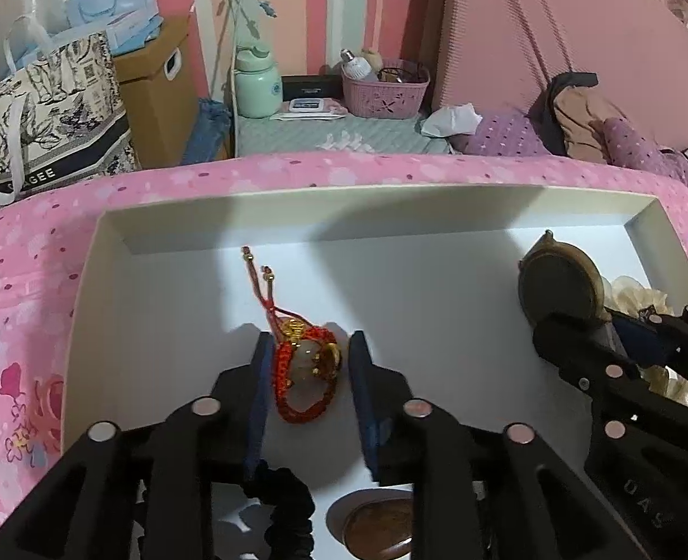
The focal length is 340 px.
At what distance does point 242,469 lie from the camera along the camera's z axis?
0.07 m

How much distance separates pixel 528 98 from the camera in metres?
0.68

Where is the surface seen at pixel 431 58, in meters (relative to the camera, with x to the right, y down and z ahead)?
(0.213, -0.495, 0.653)

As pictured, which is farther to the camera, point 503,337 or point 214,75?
point 214,75

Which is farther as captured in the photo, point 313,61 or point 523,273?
point 313,61

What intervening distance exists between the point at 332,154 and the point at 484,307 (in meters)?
0.12

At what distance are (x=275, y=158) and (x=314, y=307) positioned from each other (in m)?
0.10

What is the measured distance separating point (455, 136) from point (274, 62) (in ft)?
1.37

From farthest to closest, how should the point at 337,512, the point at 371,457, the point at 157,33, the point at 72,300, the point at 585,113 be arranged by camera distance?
the point at 585,113 > the point at 157,33 > the point at 72,300 > the point at 337,512 > the point at 371,457

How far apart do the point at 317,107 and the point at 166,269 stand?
690 mm

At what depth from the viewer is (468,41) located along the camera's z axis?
1.823 feet

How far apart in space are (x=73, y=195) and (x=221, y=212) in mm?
120

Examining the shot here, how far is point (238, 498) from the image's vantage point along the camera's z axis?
103 mm

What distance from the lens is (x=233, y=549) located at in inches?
3.63

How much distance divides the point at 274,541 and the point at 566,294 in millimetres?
144

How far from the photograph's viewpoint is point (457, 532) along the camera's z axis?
4.5cm

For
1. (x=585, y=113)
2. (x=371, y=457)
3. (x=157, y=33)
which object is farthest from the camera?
(x=585, y=113)

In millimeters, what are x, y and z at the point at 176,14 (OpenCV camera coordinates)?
(-341, -561, 506)

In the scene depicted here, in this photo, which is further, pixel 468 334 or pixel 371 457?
pixel 468 334

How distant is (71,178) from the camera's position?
0.34 metres

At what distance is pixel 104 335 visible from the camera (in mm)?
117

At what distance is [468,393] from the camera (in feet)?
0.43

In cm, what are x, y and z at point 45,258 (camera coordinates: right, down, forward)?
(-16.4, -0.9, 13.8)
